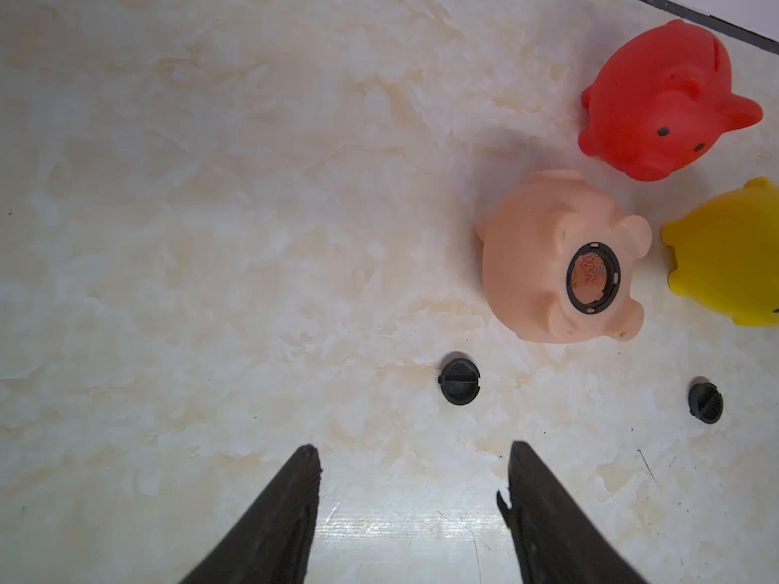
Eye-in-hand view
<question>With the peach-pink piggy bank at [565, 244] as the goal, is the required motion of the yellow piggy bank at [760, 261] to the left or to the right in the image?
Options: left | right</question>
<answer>left</answer>
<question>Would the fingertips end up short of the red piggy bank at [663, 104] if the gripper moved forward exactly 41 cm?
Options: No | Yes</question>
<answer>No</answer>
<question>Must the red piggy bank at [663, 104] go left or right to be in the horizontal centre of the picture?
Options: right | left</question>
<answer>left</answer>
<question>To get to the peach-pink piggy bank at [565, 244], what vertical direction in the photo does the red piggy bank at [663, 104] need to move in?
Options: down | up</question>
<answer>down</answer>
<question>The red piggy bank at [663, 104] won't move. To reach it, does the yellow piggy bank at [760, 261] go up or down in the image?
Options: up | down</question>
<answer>up</answer>
